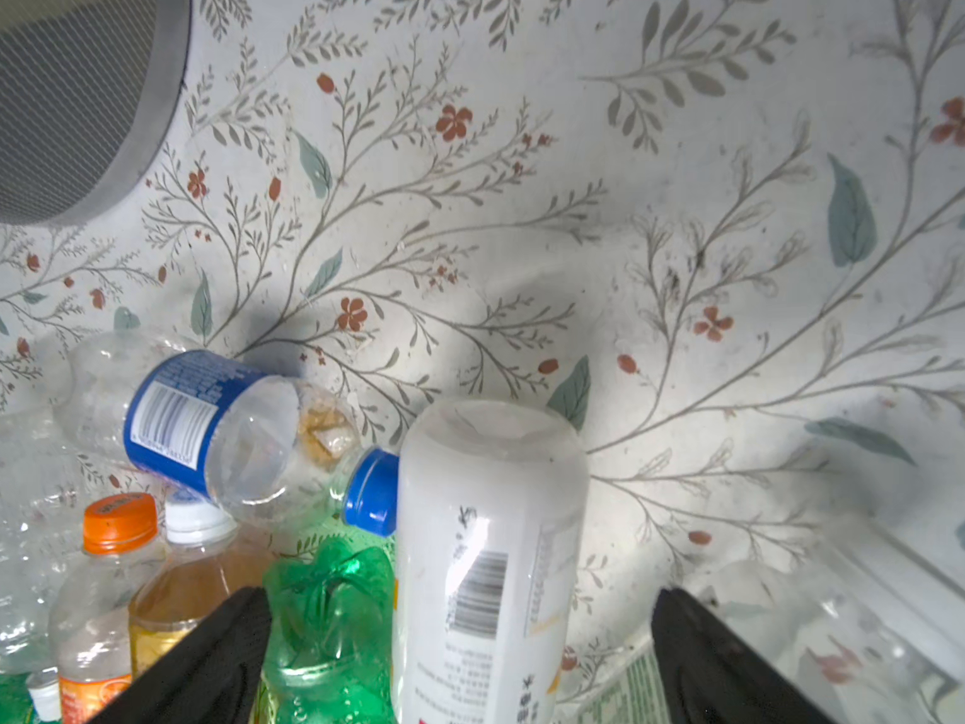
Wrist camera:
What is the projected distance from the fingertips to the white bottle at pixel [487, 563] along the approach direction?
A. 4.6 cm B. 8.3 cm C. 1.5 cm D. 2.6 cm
D
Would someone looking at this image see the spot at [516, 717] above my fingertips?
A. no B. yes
A
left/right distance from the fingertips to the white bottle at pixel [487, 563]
0.6 cm right
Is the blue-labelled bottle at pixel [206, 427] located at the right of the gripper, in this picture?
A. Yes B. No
B
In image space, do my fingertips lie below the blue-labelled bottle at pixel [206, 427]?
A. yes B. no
A
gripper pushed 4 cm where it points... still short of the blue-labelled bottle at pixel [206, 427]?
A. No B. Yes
B
